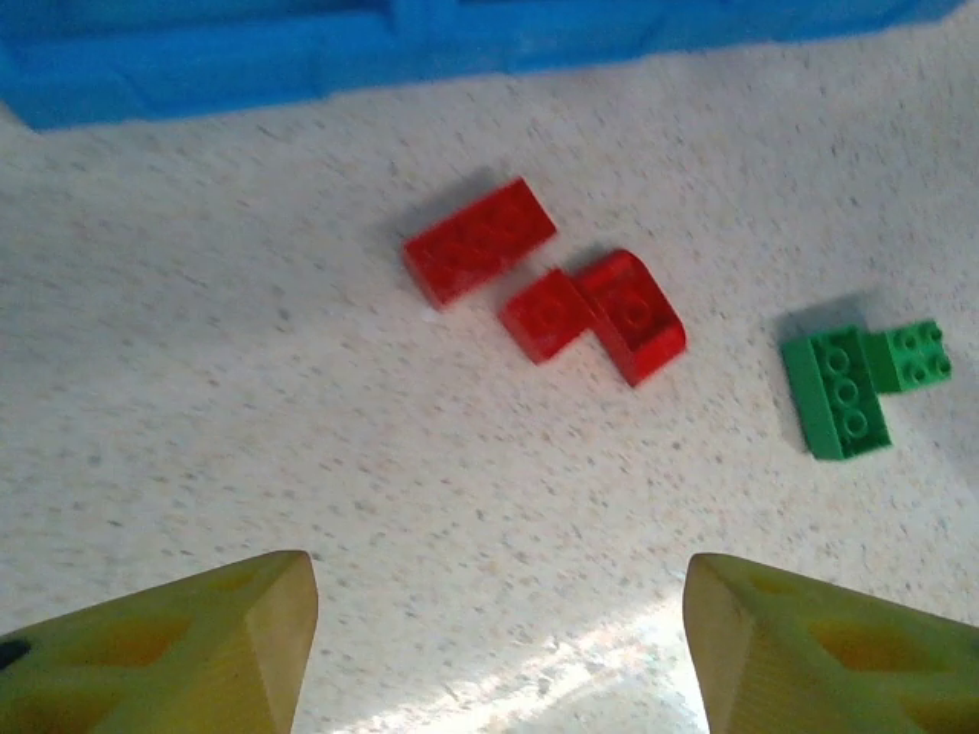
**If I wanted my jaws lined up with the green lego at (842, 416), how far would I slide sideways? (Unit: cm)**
17.1 right

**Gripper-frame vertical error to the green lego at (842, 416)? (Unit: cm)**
8.3 down

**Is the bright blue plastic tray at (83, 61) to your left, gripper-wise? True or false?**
true

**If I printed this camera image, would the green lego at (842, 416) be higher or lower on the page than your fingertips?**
higher

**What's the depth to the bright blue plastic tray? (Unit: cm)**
20.4

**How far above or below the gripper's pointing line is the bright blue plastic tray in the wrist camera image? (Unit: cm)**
7.4 up

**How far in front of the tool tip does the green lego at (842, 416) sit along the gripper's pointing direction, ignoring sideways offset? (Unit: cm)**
18.6

